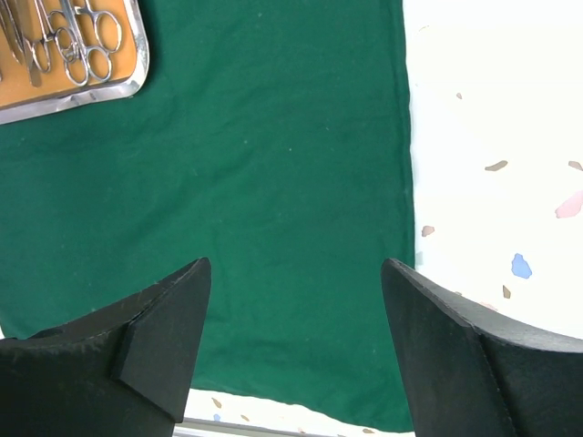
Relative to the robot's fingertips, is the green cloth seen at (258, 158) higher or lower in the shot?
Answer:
higher
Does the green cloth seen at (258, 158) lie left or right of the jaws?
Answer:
left
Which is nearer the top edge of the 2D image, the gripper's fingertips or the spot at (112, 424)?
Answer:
the gripper's fingertips
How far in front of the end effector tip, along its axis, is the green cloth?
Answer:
5.8 inches
